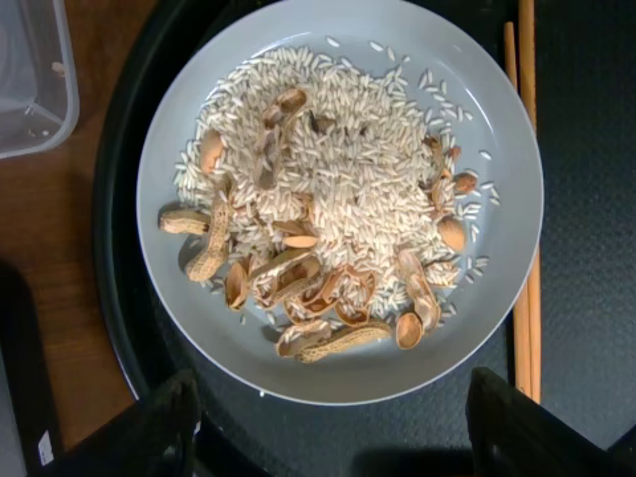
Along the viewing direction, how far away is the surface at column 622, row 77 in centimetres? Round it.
22 centimeters.
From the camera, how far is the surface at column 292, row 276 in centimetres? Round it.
20 centimeters.
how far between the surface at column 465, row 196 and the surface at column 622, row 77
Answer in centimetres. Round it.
11 centimeters.
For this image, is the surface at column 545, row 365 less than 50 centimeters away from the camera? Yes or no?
Yes.
